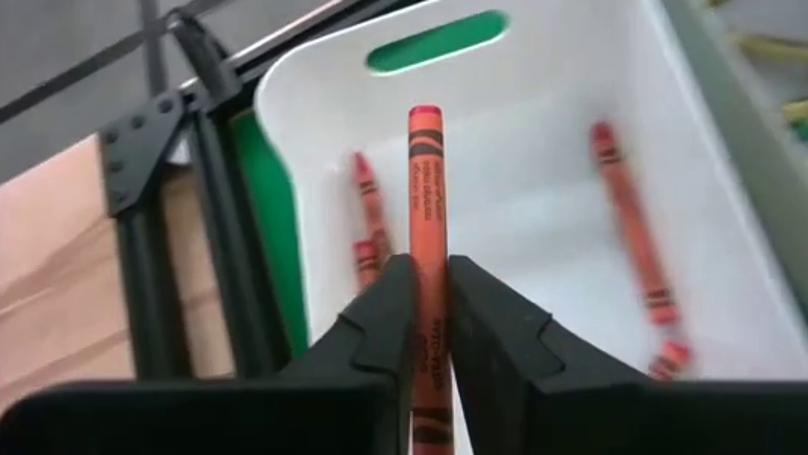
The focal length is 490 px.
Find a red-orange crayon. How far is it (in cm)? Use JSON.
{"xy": [659, 300], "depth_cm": 19.0}
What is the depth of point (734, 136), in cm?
17.7
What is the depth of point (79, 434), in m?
0.036
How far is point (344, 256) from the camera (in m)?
0.228
